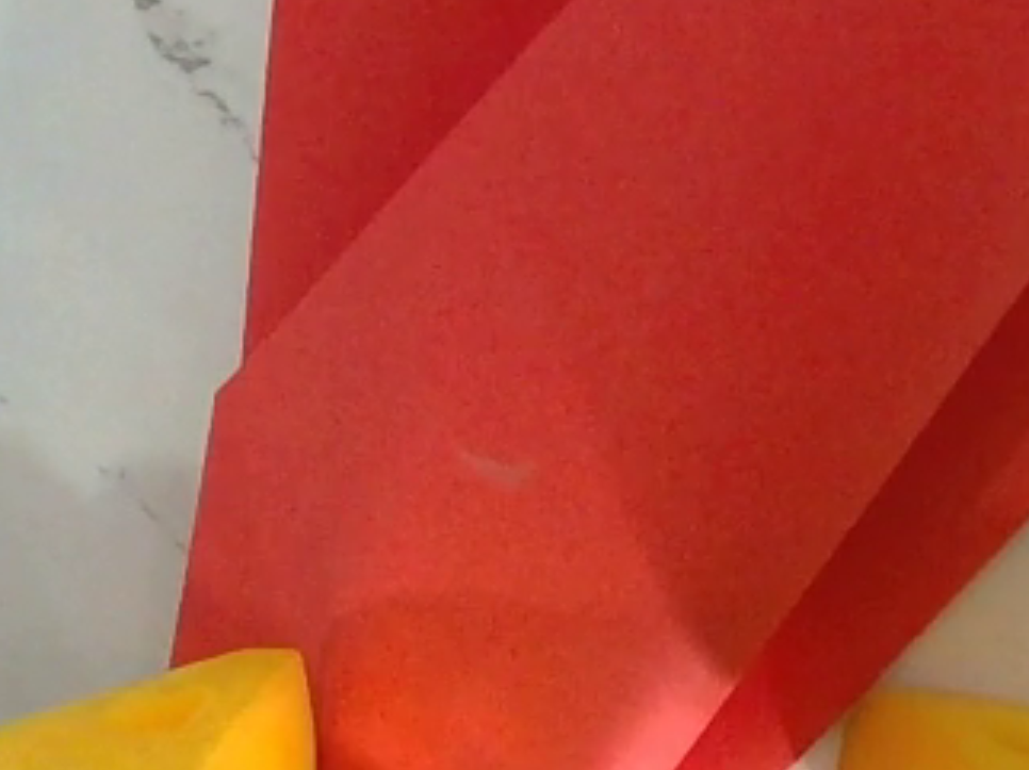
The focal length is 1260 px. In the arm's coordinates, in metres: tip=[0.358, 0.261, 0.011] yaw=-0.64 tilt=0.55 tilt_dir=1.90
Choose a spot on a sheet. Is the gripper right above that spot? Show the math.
Sheet: pixel (854, 100)
Going straight down, the gripper lands at: (604, 722)
Gap right in the picture ≈ 0.019 m
Gap up in the picture ≈ 0.047 m
Picture right, in the arm's axes = (cos(yaw), sin(yaw)) = (cos(-0.64), sin(-0.64)) = (0.802, -0.597)
Picture up, in the arm's axes = (-sin(yaw), cos(yaw)) = (0.597, 0.802)
Move = gap right × picture right + gap up × picture up = 0.019 × (0.802, -0.597) + 0.047 × (0.597, 0.802) = (0.043, 0.026) m
New position = tip + move = (0.358, 0.261) + (0.043, 0.026) = (0.401, 0.287) m
Length of the move = √(0.043² + 0.026²) = 0.050 m
Lined up (within 0.02 m)? 0.050 ≥ 0.02, so no
